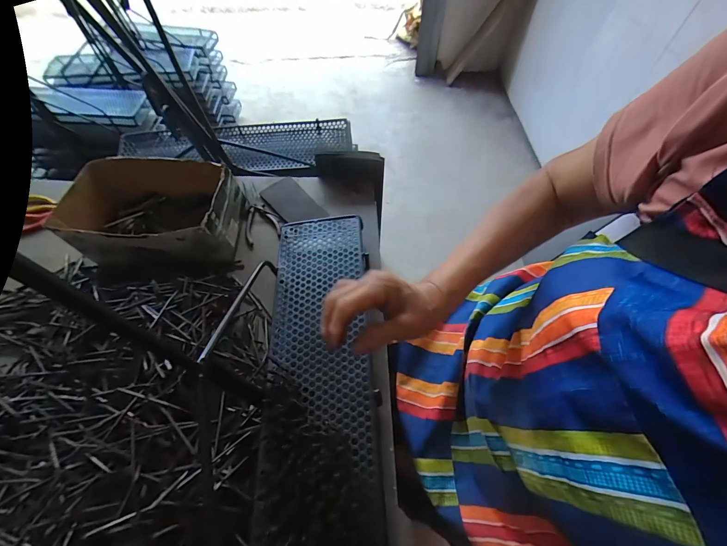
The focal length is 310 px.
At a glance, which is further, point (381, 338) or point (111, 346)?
point (111, 346)

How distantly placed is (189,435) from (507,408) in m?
0.382

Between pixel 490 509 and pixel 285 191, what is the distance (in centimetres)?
66.5

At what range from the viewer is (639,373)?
17.1 centimetres

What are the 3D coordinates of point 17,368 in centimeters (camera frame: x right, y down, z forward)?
(-55.6, 15.3, 50.4)

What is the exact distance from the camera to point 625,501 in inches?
7.59

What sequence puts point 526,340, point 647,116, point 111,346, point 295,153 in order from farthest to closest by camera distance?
1. point 295,153
2. point 111,346
3. point 526,340
4. point 647,116

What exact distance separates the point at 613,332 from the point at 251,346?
0.480 metres

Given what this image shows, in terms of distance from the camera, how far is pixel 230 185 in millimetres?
616

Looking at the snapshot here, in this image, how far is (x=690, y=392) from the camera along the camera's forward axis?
14.7 centimetres

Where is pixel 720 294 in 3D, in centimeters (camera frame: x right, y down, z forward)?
(19.9, 1.2, 17.5)

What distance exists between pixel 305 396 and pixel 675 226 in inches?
15.53

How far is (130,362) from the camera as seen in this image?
438mm

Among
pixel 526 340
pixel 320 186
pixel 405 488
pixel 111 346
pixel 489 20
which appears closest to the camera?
pixel 526 340

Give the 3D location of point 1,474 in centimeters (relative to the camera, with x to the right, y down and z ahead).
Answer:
(-44.1, 24.4, 38.2)

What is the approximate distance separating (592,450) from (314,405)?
29.0 cm

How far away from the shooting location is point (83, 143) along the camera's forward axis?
1302 mm

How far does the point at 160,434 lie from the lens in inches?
15.23

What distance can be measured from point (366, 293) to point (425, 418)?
0.266 meters

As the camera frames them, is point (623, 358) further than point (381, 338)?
No

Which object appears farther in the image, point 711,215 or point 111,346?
point 111,346

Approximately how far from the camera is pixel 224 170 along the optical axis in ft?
1.937

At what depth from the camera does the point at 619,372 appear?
18.5 centimetres
